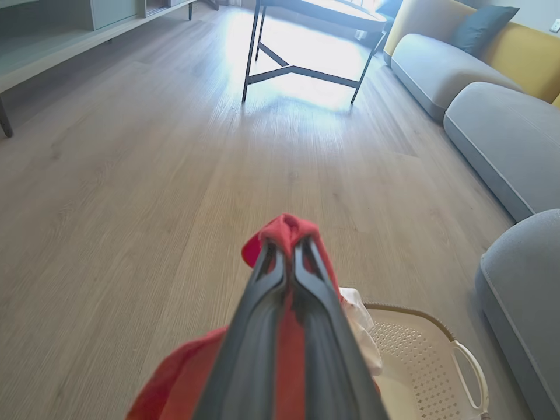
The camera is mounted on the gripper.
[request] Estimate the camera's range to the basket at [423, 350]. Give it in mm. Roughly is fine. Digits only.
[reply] 541
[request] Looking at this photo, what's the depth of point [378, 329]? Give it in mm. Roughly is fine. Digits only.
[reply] 558
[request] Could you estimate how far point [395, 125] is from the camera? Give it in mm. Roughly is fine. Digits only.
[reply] 1549
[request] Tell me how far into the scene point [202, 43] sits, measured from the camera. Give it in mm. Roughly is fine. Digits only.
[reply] 1820
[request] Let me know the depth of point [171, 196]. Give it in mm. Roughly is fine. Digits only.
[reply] 824
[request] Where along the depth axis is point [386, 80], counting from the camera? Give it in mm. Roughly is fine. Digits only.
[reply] 2185
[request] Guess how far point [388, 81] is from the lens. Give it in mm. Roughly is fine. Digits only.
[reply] 2168
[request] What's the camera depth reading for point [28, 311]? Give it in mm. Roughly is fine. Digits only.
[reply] 547
